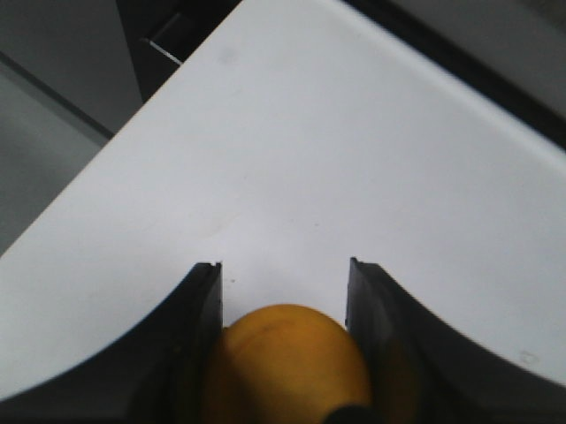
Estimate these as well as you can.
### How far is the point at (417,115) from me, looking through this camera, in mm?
Roughly 255 millimetres.

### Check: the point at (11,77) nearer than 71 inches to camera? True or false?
True.

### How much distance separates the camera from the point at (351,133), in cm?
Roughly 24.5 centimetres.

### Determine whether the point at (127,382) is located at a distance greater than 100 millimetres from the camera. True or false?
False.

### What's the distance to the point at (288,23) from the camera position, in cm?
Roughly 26.1 centimetres.

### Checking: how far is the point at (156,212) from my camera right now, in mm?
Roughly 214 millimetres.

